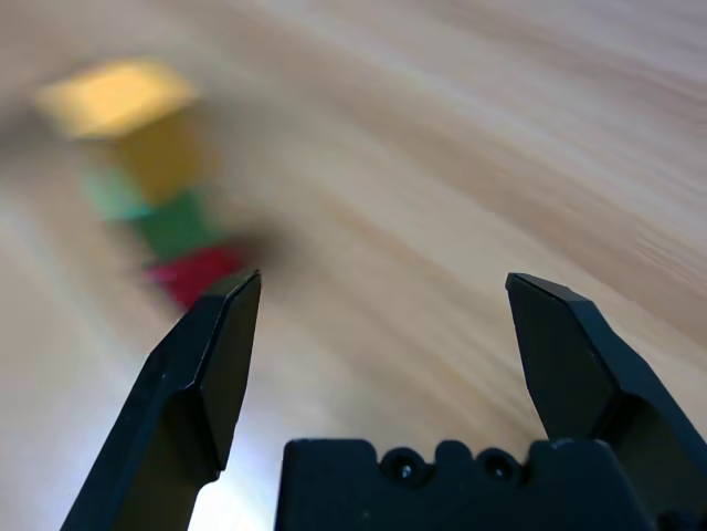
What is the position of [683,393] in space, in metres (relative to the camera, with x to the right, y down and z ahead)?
(0.160, 0.061, 0.204)

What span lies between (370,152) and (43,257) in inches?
9.15

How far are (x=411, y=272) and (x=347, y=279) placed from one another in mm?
38

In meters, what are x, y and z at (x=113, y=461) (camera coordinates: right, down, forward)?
(-0.035, 0.030, 0.065)

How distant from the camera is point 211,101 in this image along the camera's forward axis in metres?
0.370

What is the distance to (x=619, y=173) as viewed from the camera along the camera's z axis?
0.290 meters

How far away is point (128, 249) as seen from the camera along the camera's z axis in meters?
0.280

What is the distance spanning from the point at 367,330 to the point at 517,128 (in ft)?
0.664

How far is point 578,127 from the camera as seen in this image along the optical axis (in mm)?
321

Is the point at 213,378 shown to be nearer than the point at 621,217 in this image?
Yes

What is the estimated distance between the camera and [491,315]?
23.8 centimetres

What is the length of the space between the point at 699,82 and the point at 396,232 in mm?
272

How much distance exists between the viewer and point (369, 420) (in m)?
0.210

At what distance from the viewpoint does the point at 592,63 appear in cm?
36.3

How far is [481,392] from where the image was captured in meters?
0.214

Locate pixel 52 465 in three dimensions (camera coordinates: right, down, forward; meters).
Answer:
(-0.140, 0.095, 0.205)

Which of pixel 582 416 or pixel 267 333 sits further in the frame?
pixel 267 333

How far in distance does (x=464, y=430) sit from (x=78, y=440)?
0.187 meters

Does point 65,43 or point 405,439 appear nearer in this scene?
point 405,439

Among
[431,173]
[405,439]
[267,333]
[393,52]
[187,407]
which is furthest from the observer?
[393,52]

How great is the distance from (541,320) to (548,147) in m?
0.246

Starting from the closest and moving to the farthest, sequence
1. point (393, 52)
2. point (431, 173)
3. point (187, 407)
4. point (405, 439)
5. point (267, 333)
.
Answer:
point (187, 407)
point (405, 439)
point (267, 333)
point (431, 173)
point (393, 52)

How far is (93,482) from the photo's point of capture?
0.063m
